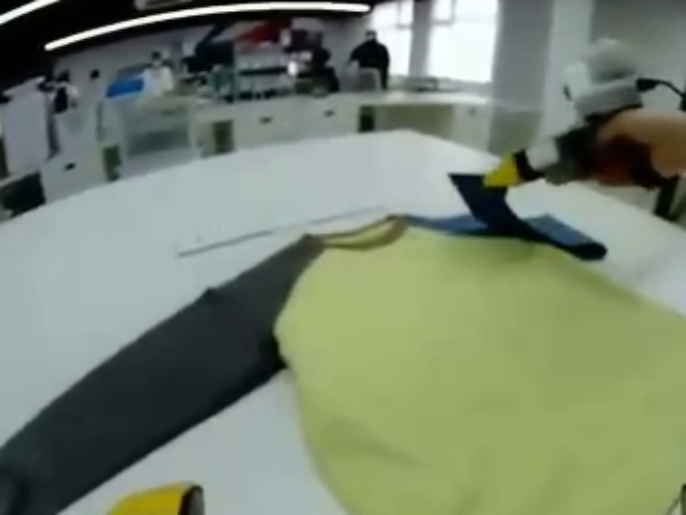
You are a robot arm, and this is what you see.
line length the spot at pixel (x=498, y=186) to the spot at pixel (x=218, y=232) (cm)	36
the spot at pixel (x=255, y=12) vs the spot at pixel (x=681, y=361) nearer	spot at pixel (x=681, y=361)
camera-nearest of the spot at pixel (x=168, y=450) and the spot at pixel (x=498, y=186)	spot at pixel (x=168, y=450)
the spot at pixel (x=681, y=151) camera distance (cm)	24
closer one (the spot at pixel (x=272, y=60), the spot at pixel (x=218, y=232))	spot at pixel (x=218, y=232)
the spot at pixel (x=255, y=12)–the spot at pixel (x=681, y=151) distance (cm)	667
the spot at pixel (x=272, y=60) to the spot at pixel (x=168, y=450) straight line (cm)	639
